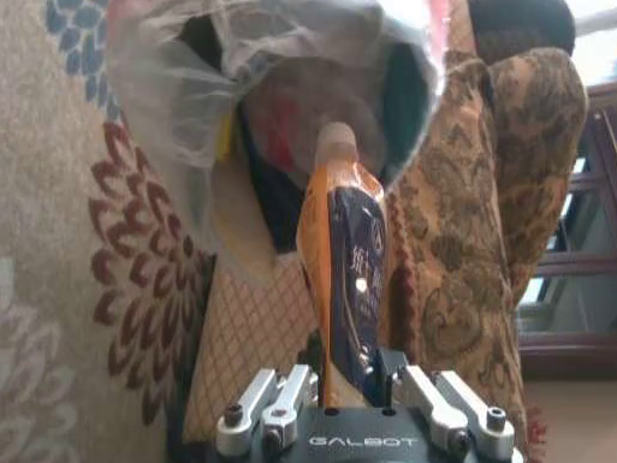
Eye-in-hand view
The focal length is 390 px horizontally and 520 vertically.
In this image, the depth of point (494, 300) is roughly 59.4 cm.
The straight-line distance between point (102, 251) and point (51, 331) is 12.4 cm.
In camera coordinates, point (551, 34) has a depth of 95.7 cm.
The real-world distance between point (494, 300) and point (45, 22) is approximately 72.8 cm.
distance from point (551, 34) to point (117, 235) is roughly 105.6 cm
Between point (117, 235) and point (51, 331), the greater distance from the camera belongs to point (117, 235).
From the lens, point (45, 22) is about 56.9 cm away.
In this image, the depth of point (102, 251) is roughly 64.9 cm.
